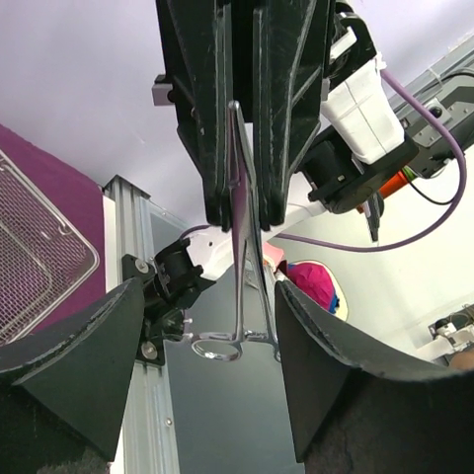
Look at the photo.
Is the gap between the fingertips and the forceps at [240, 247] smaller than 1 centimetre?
no
